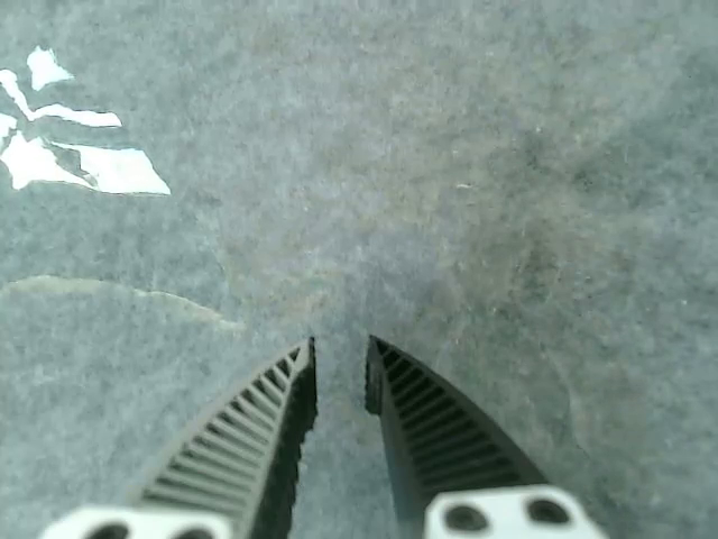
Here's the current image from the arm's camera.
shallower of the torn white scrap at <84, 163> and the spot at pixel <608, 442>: spot at pixel <608, 442>
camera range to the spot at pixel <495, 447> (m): 0.09
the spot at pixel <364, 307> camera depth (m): 0.16
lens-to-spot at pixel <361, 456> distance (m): 0.15
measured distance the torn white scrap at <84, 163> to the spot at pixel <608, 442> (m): 0.19
